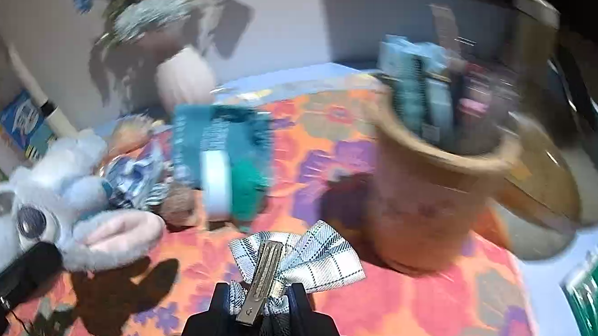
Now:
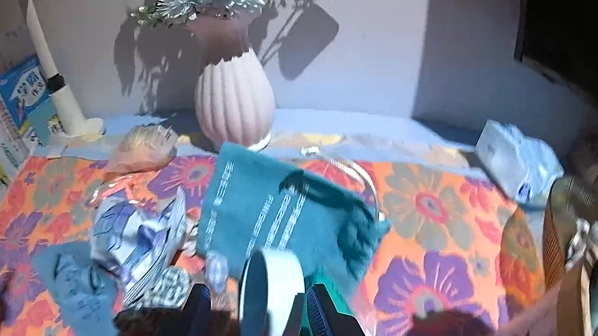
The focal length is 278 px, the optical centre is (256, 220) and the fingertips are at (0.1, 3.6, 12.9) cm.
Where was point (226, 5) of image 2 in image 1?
[160, 22]
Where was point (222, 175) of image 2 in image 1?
[177, 124]
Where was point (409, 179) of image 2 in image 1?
[321, 102]
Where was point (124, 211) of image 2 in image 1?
[122, 162]
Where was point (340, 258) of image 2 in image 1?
[252, 149]
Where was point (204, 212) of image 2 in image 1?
[173, 150]
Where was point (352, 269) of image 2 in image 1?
[260, 153]
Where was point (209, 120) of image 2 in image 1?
[169, 103]
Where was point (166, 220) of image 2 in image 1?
[150, 158]
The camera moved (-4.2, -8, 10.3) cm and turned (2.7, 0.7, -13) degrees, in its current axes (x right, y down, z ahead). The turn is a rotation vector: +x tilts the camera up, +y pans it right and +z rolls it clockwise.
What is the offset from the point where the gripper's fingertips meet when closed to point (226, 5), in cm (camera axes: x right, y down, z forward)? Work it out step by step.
Match in image 1: (160, 22)
Lens distortion: too large to triangulate
Depth by eye: about 18.2 cm
Right of the camera: about -2.5 cm
Down from the camera: about -18.2 cm
Offset = (right, down, depth) - fingertips = (-2.5, -18.2, 18.2) - (0.1, 3.6, 12.9) = (-2.6, -21.8, 5.3) cm
Is that point where the fingertips would close? no
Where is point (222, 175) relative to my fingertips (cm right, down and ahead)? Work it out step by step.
Match in image 1: (177, 124)
Lens distortion: too large to triangulate
Depth by eye: about 19.3 cm
Right of the camera = (x - centre x) * depth / focal length = (222 - 256) * 19.3 / 278 = -2.4 cm
Down from the camera = (y - centre y) * depth / focal length = (175 - 220) * 19.3 / 278 = -3.1 cm
Offset = (right, down, depth) - fingertips = (-2.4, -3.1, 19.3) - (0.1, 3.6, 12.9) = (-2.5, -6.7, 6.4) cm
Is that point where the fingertips would close? no
